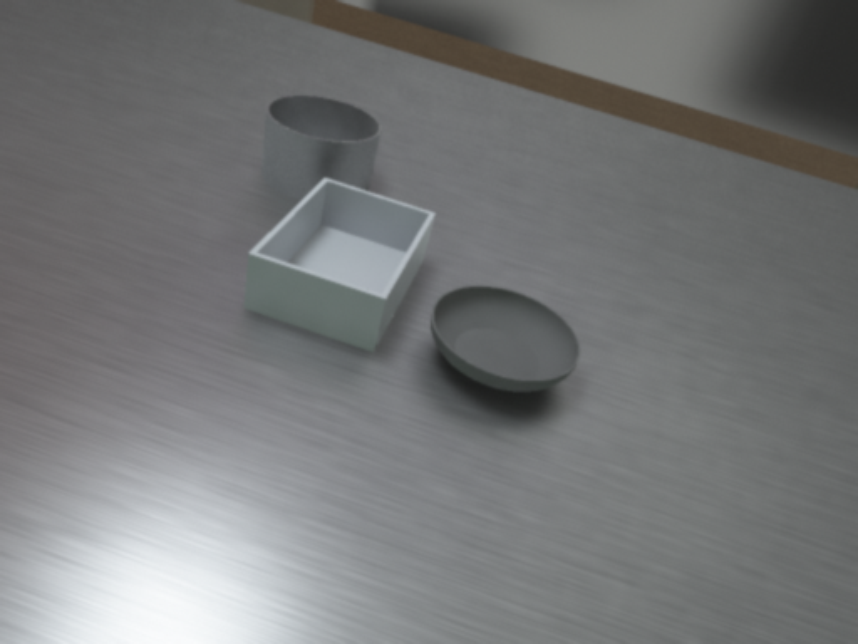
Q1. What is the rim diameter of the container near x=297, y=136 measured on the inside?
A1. ~8.2 cm

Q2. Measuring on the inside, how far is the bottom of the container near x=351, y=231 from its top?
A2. ~3.4 cm

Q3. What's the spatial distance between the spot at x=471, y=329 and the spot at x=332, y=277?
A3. ~9.3 cm

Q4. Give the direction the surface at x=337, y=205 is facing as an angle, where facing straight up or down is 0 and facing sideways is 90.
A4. ~90°

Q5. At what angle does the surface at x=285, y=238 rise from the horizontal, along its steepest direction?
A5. ~89°

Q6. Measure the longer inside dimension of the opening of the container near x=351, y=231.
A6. ~10.8 cm

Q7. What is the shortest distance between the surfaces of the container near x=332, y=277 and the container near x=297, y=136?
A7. ~3.2 cm

